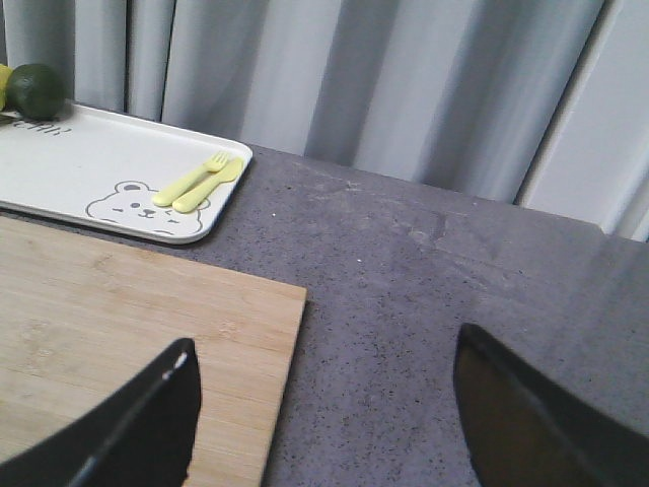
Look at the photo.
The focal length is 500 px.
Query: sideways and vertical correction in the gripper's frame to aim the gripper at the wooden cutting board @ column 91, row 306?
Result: left by 0.175m, down by 0.112m
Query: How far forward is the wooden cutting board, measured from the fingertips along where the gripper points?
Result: 0.231m
